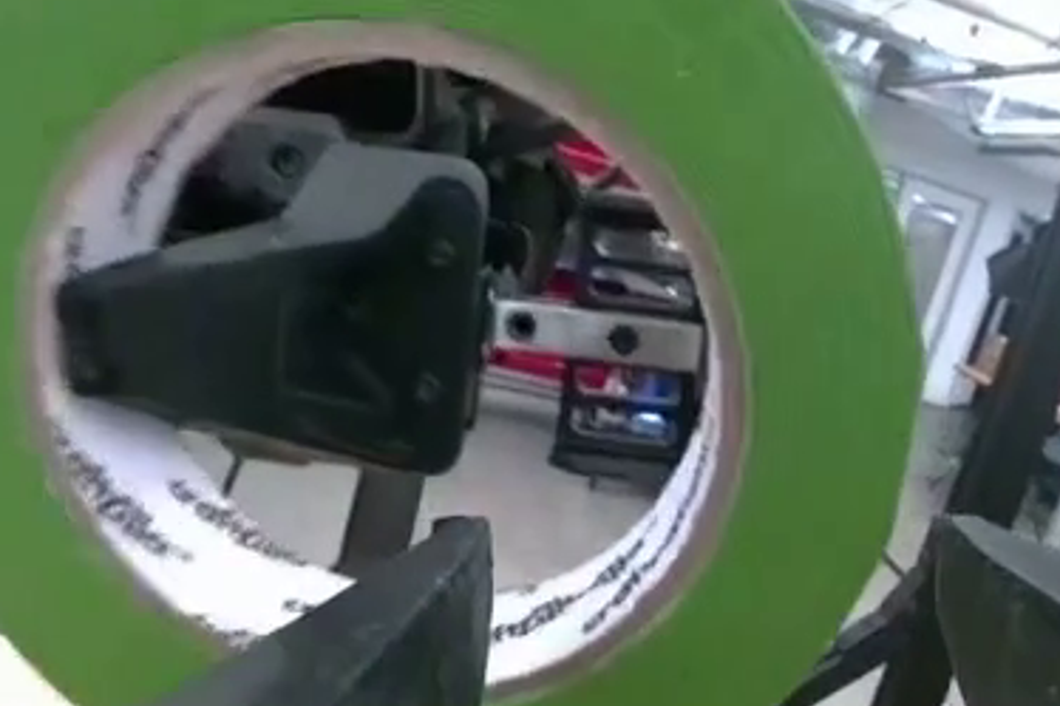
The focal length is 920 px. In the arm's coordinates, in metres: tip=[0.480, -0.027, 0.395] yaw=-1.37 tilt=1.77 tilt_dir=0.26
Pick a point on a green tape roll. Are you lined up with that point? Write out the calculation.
Green tape roll: pixel (126, 9)
Going straight down, the gripper lands at: (724, 565)
Offset right in the image ~ -0.075 m
Offset up in the image ~ -0.012 m (as if seen from straight overhead; perspective puts the point's pixel above the landing spot)
Image right, in the arm's axes = (cos(yaw), sin(yaw)) = (cos(-1.37), sin(-1.37)) = (0.199, -0.980)
Image up, in the arm's axes = (-sin(yaw), cos(yaw)) = (0.980, 0.199)
Move = offset right * image right + offset up * image up = -0.075 * (0.199, -0.980) + (-0.012) * (0.980, 0.199) = (-0.027, 0.071) m
Goal = tip + move = (0.480, -0.027) + (-0.027, 0.071) = (0.453, 0.044) m
Length of the move = sqrt((-0.027)**2 + 0.071**2) = 0.076 m
Lined up (within 0.02 m)? 0.076 >= 0.02, so no
